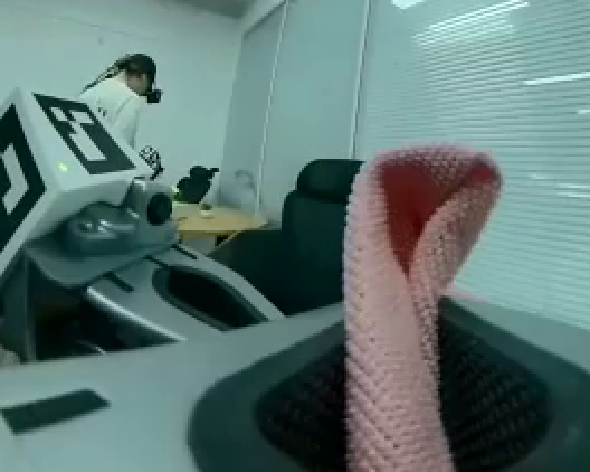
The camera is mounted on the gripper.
the depth at the folded pink cloth at (416, 213)? In cm, please. Leave out the unit.
Answer: 10.0
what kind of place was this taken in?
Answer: it looks like an office with a dark high-backed chair and blinds on the windows.
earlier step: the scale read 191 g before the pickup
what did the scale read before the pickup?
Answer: 191 g
Find the depth of the spot at (432, 61). In cm, please. Leave out the unit.
Answer: 99.0
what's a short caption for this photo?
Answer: gripper view of a pink cloth in an office
Which one is closer up, the spot at (566, 244) or the spot at (396, 61)?
Answer: spot at (566, 244)
Which is farther away in this picture, the spot at (325, 291) or the spot at (541, 327)?
Answer: spot at (325, 291)
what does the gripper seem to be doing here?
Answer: handling a piece of knitted fabric
